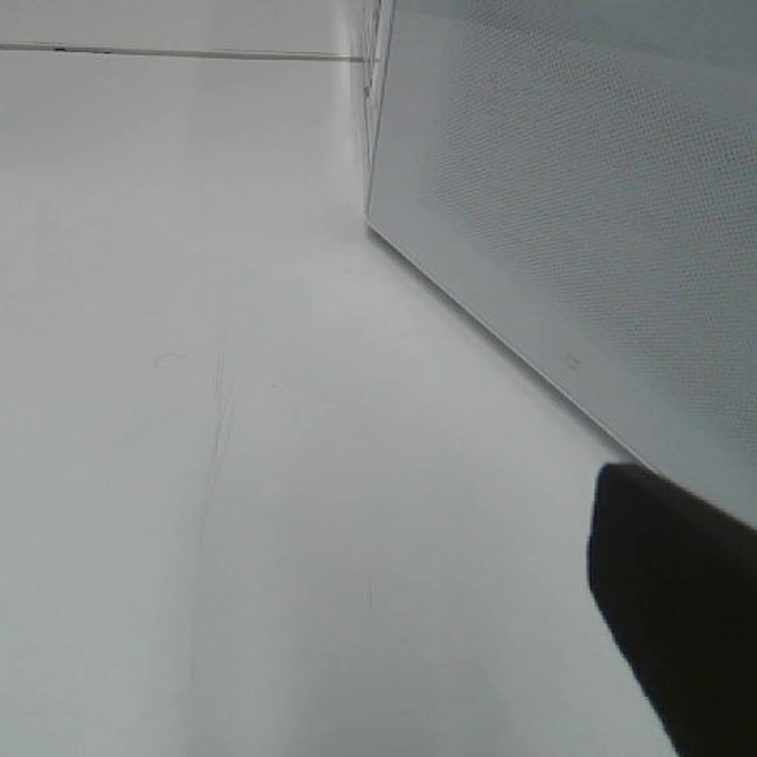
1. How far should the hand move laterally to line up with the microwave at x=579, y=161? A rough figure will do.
About 6 in right, I think.
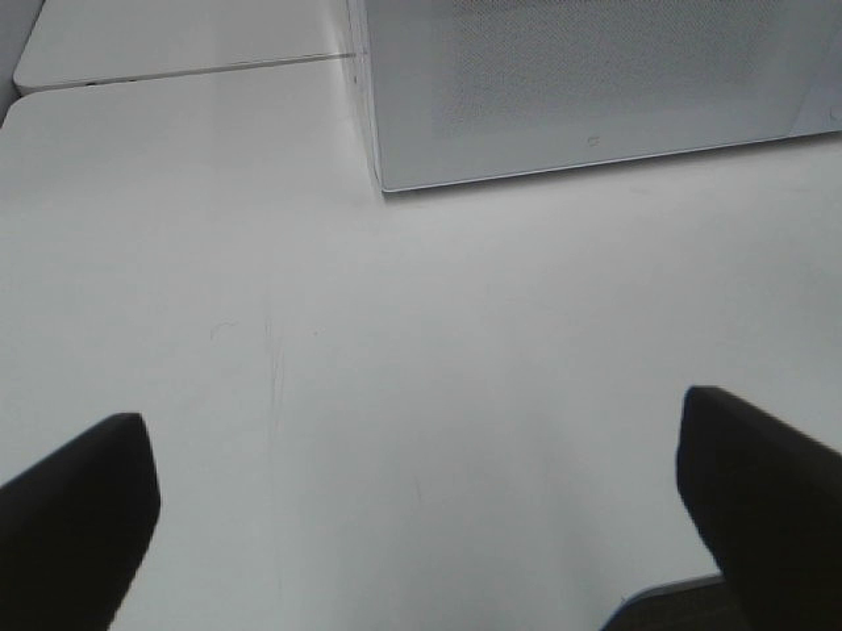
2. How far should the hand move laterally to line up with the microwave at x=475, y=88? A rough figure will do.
About 2 in right, I think.
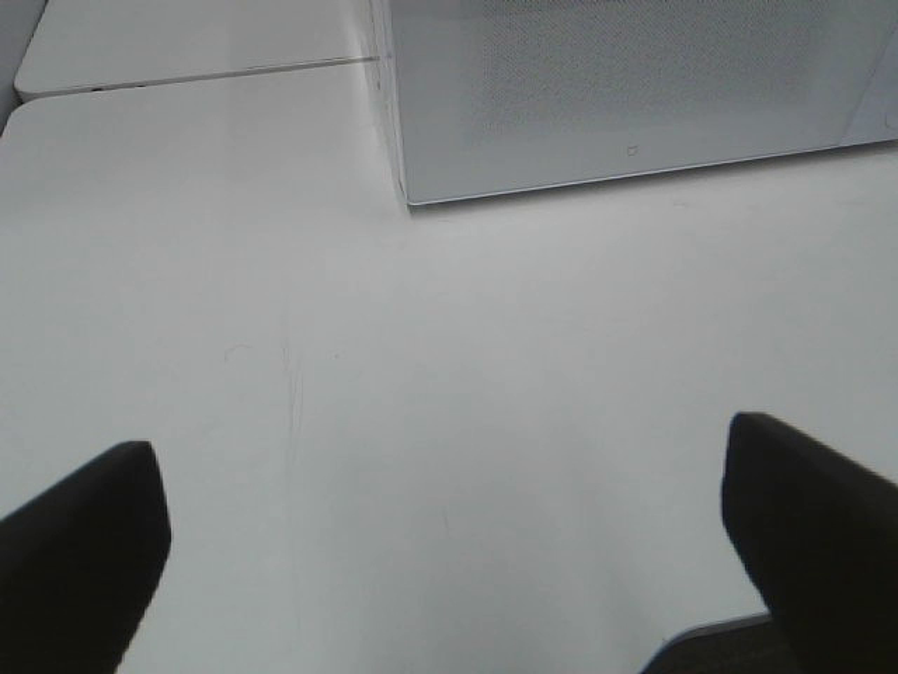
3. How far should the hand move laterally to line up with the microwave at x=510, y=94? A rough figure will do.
About 2 in right, I think.
